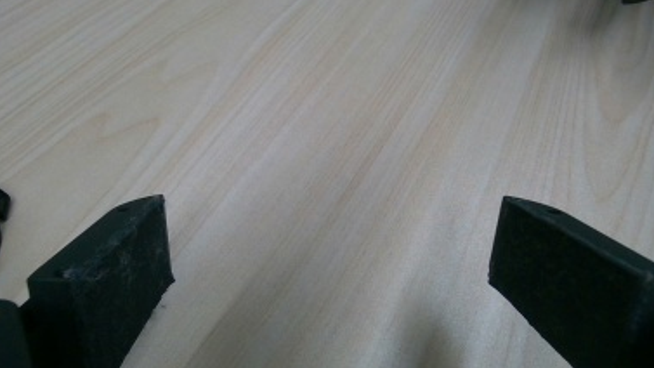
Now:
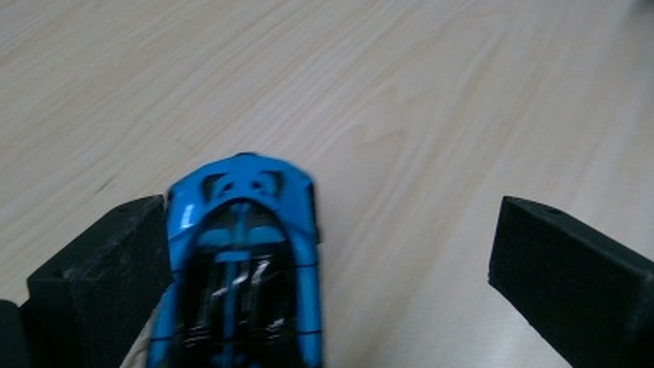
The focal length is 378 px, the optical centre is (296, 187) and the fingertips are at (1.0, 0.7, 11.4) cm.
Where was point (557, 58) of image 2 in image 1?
[371, 18]
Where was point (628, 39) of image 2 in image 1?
out of view
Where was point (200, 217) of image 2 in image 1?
out of view
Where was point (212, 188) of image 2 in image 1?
out of view
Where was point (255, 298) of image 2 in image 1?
out of view
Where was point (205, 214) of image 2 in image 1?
out of view
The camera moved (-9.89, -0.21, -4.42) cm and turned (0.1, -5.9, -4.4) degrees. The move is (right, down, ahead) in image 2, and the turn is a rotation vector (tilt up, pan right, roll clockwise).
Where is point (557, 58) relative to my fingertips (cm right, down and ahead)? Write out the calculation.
Match in image 1: (371, 18)
Lens distortion: small
With the camera's turn undone = (371, 18) rotated by (-0.1, 5.9, 4.4) degrees = (426, 22)
Disparity in x = 426 - 557 = -131 px
Pixels from centre = 426 - 296 = 130 px
Depth = (focal length · move right - pixels from centre · move ahead) / disparity = (378 · (-9.89) - 130 · (-4.42)) / (-131) = (-3738.42 - (-574.6)) / (-131) = -3163.82 / (-131) = 24.2 cm
Right of the camera ≈ 16.9 cm
Down from the camera ≈ -8.4 cm
Offset = (right, down, depth) - fingertips = (16.9, -8.4, 24.2) - (1.0, 0.7, 11.4) = (15.9, -9.1, 12.8) cm
Is that point where the fingertips would close? no
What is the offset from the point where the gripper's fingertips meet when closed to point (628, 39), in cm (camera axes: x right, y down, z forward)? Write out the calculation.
Match in image 1: out of view, so can't triangulate
Depth by eye ≈ 24.0 cm
Right of the camera ≈ 21.3 cm
Down from the camera ≈ -9.5 cm
Offset = (right, down, depth) - fingertips = (21.3, -9.5, 24.0) - (1.0, 0.7, 11.4) = (20.3, -10.2, 12.6) cm
Is that point where the fingertips would close? no
